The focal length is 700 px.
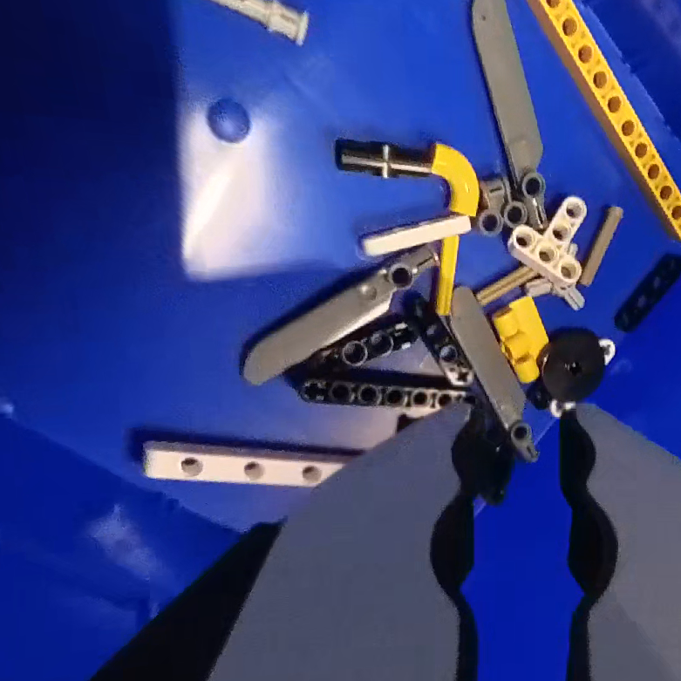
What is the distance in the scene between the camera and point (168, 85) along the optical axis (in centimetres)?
19.1

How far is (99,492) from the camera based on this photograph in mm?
196

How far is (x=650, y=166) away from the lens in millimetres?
210

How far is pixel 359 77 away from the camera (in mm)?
198

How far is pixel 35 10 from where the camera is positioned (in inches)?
7.26

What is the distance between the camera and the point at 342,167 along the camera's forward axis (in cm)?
19.6

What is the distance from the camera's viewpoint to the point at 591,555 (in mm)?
91

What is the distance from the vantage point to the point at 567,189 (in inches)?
8.45

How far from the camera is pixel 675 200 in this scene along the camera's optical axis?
0.214 m

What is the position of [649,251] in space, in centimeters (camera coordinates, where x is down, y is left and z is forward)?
(-3.0, -10.4, 22.4)
